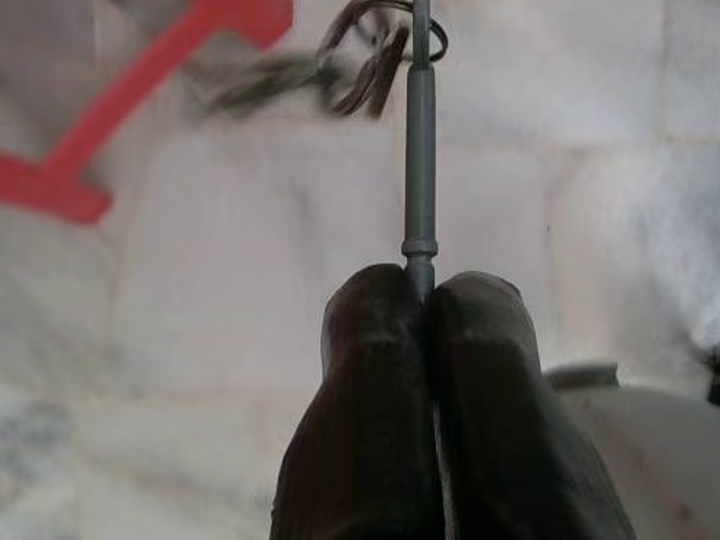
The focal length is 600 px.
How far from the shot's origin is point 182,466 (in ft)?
2.254

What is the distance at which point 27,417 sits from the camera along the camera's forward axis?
707 millimetres

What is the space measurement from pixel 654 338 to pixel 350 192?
1.189 feet

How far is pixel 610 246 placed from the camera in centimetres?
62.2

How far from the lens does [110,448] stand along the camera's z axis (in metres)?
0.696

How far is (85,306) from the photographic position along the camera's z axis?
69.0cm

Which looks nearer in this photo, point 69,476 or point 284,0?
point 284,0

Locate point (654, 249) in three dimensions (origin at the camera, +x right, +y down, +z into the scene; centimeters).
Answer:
(31.3, -2.1, 61.8)

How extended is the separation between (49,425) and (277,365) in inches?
11.40

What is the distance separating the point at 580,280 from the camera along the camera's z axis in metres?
0.625

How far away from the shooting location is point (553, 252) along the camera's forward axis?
627mm

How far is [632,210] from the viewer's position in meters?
0.619

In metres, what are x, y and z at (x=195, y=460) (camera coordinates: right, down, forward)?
(-0.190, 0.221, 0.685)

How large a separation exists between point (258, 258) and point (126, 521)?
0.357 meters

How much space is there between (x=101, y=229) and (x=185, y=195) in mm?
108

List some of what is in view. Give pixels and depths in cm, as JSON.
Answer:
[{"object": "thin rod", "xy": [420, 135], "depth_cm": 10.5}]
